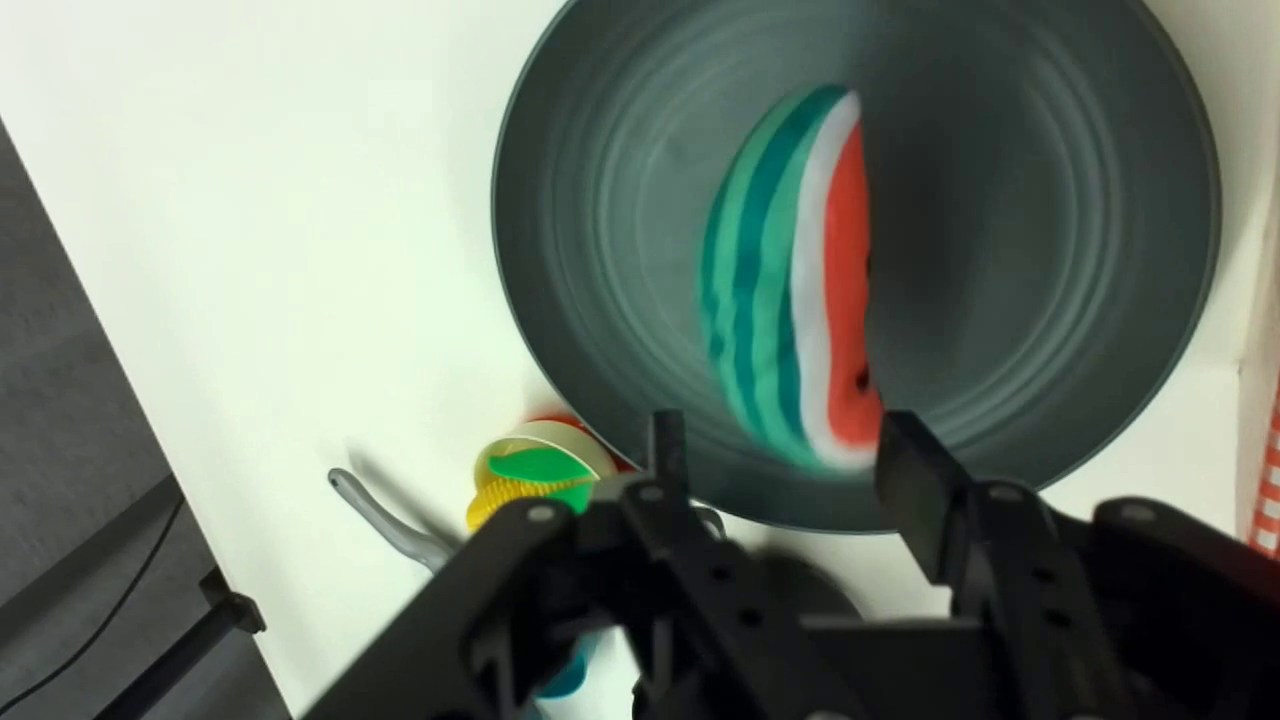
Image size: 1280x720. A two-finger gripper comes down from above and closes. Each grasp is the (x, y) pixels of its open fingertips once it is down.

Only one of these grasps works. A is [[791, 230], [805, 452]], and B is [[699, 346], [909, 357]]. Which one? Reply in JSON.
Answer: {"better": "B", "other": "finger_hits_object"}

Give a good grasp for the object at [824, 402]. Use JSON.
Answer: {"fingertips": [[676, 292], [910, 281]]}

